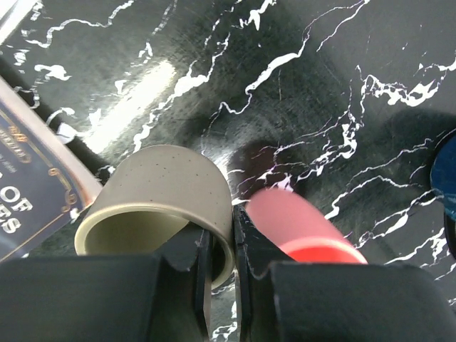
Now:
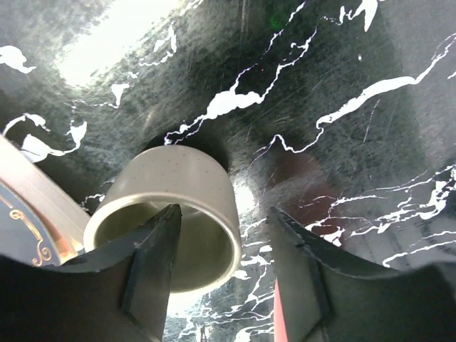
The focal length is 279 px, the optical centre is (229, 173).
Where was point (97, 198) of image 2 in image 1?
[107, 169]
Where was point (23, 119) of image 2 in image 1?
[61, 111]
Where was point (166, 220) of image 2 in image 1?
on the gripper
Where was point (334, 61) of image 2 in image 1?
[245, 49]
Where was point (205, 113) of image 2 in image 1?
[173, 93]
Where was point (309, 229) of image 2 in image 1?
[264, 177]
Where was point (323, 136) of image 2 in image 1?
[253, 99]
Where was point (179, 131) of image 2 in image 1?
[158, 107]
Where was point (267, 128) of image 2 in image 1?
[215, 98]
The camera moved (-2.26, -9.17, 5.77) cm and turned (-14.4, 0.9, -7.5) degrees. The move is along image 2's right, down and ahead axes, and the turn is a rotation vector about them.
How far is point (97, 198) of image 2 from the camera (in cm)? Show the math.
Match in image 1: (107, 169)
Lens distortion: small
With the camera's turn undone = (107, 169) rotated by (14.4, -0.9, 7.5) degrees = (103, 80)
Disparity in y = 80 − 198 = -118 px
Pixels from centre = 80 − 173 = -93 px
Depth = (focal length × move down − pixels from centre × move ahead) / disparity = (279 × (-9.17) − (-93) × 5.77) / (-118) = (-2558.43 − (-536.61)) / (-118) = -2021.82 / (-118) = 17.1 cm
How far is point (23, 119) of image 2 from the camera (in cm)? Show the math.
Match in image 1: (61, 111)
Lens distortion: small
With the camera's turn undone = (61, 111) rotated by (14.4, -0.9, 7.5) degrees = (52, 5)
Disparity in y = 5 − 119 = -114 px
Pixels from centre = 5 − 173 = -168 px
Depth = (focal length × move down − pixels from centre × move ahead) / disparity = (279 × (-9.17) − (-168) × 5.77) / (-114) = (-2558.43 − (-969.36)) / (-114) = -1589.07 / (-114) = 13.9 cm
